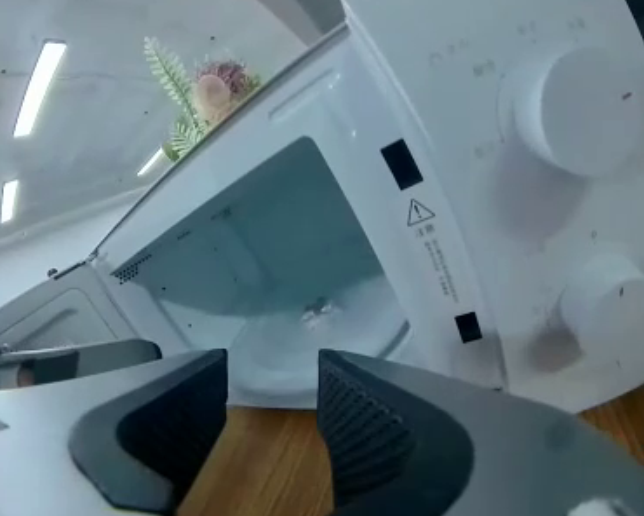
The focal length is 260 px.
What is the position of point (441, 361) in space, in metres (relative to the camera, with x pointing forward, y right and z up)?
(0.163, 0.077, -0.067)

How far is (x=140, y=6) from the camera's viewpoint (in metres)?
1.57

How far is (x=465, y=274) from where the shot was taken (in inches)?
5.23

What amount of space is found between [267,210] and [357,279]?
0.20 m

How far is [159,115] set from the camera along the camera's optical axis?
358.5cm

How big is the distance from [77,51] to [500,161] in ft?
11.95

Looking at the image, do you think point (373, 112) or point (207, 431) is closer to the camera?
point (207, 431)

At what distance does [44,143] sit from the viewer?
2186 millimetres

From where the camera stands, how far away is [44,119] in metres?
1.88

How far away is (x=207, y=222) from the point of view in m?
0.40

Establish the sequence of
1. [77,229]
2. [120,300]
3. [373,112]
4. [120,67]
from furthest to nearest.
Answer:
[77,229] > [120,67] > [120,300] > [373,112]

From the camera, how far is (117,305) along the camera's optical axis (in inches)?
9.51

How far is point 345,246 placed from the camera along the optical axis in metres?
0.44

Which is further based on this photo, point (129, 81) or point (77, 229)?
point (77, 229)

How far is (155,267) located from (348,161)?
294mm

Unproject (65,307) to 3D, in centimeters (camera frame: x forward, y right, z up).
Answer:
(19.5, -26.1, -6.1)

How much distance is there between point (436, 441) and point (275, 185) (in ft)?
1.30

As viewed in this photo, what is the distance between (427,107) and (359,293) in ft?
0.86

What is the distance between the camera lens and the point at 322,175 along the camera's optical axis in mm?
376

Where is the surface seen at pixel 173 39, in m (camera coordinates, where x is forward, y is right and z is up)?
(2.312, -1.817, 2.790)

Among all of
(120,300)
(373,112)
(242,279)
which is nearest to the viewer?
(373,112)

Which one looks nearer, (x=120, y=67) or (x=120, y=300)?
(x=120, y=300)

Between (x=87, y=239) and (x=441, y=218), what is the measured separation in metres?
5.59
